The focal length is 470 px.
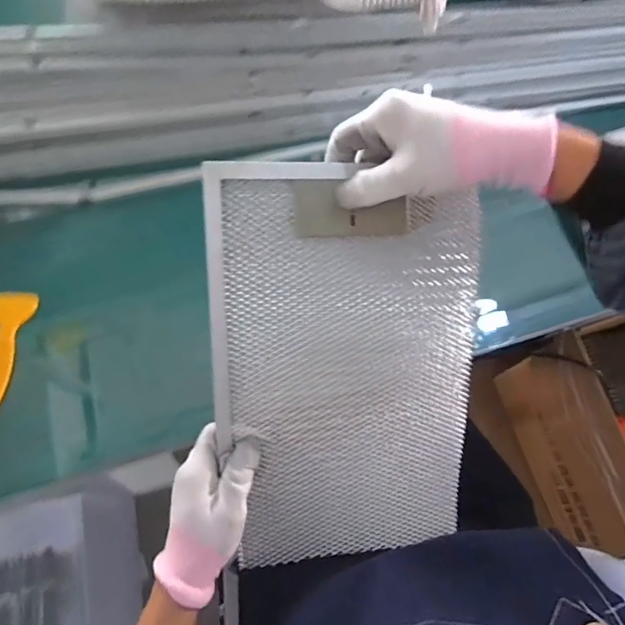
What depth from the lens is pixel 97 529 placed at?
967mm

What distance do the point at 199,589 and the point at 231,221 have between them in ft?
0.913

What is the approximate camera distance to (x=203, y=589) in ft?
1.199

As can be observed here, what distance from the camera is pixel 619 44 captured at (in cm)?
67.2

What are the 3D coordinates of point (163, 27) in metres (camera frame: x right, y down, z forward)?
(-0.188, -0.362, 0.592)

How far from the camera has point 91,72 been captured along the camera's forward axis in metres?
0.590

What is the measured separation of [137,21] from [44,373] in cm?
61.7

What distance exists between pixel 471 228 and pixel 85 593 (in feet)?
3.205

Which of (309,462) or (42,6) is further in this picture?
(42,6)

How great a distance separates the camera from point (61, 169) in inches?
24.12

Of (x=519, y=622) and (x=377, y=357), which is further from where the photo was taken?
(x=377, y=357)

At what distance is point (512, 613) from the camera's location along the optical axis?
9.34 inches

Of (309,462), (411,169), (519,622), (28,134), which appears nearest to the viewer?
(519,622)

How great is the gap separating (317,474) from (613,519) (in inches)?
23.18

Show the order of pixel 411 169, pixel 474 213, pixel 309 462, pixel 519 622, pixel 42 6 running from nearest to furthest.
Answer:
pixel 519 622
pixel 411 169
pixel 474 213
pixel 309 462
pixel 42 6

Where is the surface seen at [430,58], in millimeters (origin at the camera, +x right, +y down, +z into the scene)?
(161, -343, 624)

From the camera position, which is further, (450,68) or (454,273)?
(450,68)

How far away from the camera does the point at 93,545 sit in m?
0.947

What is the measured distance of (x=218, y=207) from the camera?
0.324 metres

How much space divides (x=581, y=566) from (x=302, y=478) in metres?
0.215

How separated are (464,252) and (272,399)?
190mm

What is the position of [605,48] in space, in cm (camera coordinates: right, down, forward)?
(43.4, -39.0, 68.0)

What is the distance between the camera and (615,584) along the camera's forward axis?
0.832ft
